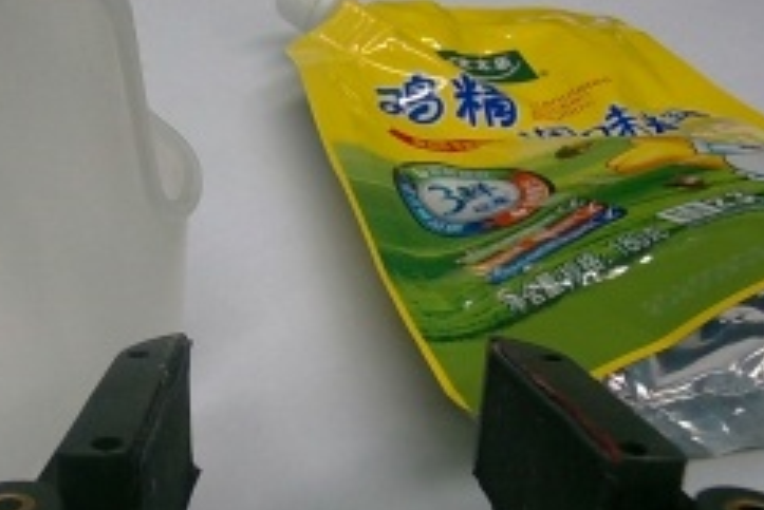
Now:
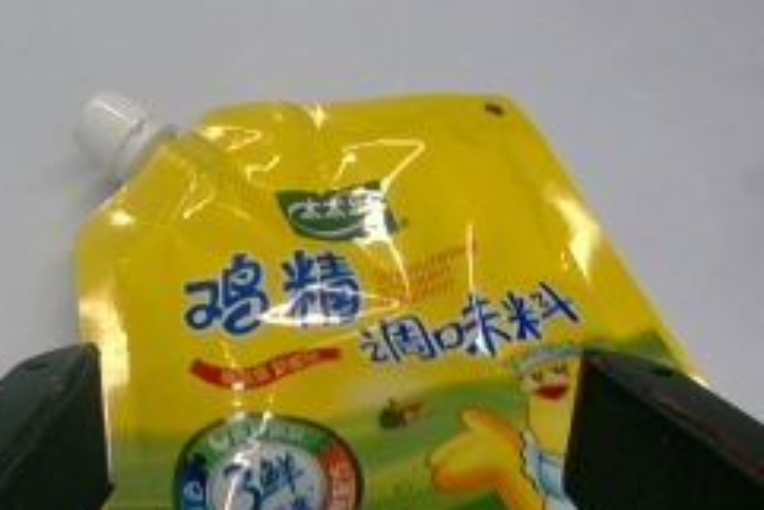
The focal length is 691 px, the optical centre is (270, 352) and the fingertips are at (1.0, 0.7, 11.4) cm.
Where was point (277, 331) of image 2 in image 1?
[452, 125]
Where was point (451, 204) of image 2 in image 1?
[581, 63]
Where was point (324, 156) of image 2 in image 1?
[472, 36]
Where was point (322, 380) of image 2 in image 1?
[497, 150]
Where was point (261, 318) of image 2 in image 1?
[438, 115]
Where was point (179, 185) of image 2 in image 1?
[364, 27]
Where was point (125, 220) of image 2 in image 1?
[325, 42]
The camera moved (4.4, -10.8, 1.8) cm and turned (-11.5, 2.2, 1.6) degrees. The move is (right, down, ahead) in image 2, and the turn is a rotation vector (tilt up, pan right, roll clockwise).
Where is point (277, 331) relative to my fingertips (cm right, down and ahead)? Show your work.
Match in image 1: (452, 125)
Lens distortion: small
Corrected for the turn = (452, 125) rotated by (11.5, -2.2, -1.6) degrees = (430, -44)
Parallax in y = -44 - 331 = -375 px
Pixels from centre = -44 - 352 = -396 px
Depth = (focal length * move down - pixels from centre * move ahead) / parallax = (691 * (-10.8) - (-396) * 1.8) / (-375) = (-7462.8 - (-712.8)) / (-375) = -6750 / (-375) = 18.0 cm
Right of the camera = (x - centre x) * depth / focal length = (277 - 270) * 18.0 / 691 = 0.2 cm
Down from the camera = (y - centre y) * depth / focal length = (331 - 352) * 18.0 / 691 = -0.5 cm
Offset = (right, down, depth) - fingertips = (0.2, -0.5, 18.0) - (1.0, 0.7, 11.4) = (-0.8, -1.2, 6.6) cm
Would the fingertips close on that exact spot? no
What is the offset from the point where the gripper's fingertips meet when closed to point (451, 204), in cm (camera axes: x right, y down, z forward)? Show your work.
Match in image 1: (581, 63)
Lens distortion: small
Corrected for the turn = (581, 63) rotated by (11.5, -2.2, -1.6) degrees = (572, -120)
Parallax in y = -120 - 204 = -324 px
Pixels from centre = -120 - 352 = -472 px
Depth = (focal length * move down - pixels from centre * move ahead) / parallax = (691 * (-10.8) - (-472) * 1.8) / (-324) = (-7462.8 - (-849.6)) / (-324) = -6613.2 / (-324) = 20.4 cm
Right of the camera = (x - centre x) * depth / focal length = (451 - 270) * 20.4 / 691 = 5.3 cm
Down from the camera = (y - centre y) * depth / focal length = (204 - 352) * 20.4 / 691 = -4.4 cm
Offset = (right, down, depth) - fingertips = (5.3, -4.4, 20.4) - (1.0, 0.7, 11.4) = (4.3, -5.1, 9.0) cm
Would the fingertips close on that exact spot? no
